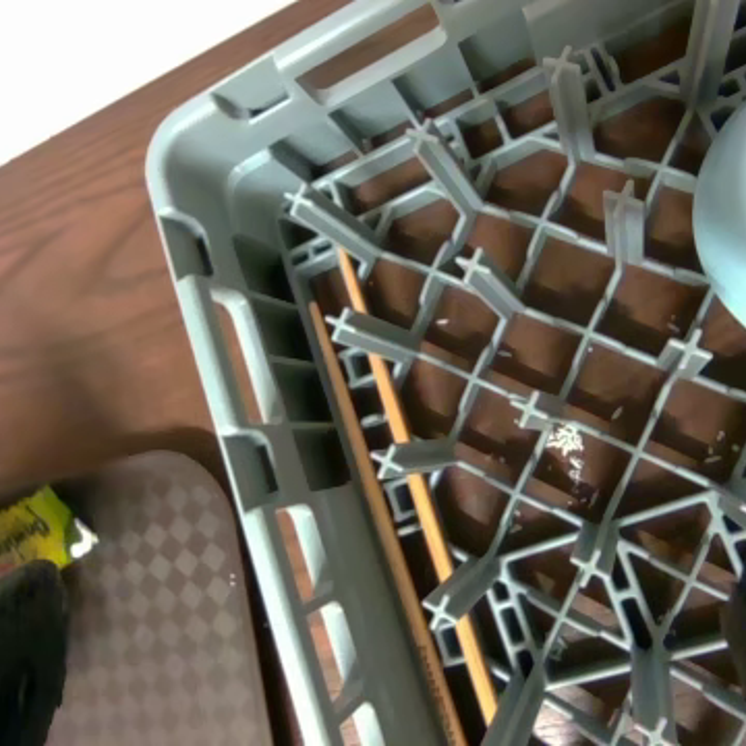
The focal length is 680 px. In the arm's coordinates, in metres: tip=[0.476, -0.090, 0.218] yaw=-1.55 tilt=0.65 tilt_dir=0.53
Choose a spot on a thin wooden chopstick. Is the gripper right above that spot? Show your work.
Thin wooden chopstick: at (419, 488)
Where the gripper would land: (554, 510)
Gap right in the picture: about -0.059 m
Gap up in the picture: about 0.008 m
Picture right, in the arm's axes = (cos(yaw), sin(yaw)) = (cos(-1.55), sin(-1.55)) = (0.021, -1.000)
Picture up, in the arm's axes = (-sin(yaw), cos(yaw)) = (1.000, 0.021)
Move = gap right * picture right + gap up * picture up = -0.059 * (0.021, -1.000) + 0.008 * (1.000, 0.021) = (0.007, 0.059) m
New position = tip + move = (0.476, -0.090) + (0.007, 0.059) = (0.483, -0.031) m
Length of the move = sqrt(0.007^2 + 0.059^2) = 0.059 m
Lined up (within 0.02 m)? 0.059 >= 0.02, so no
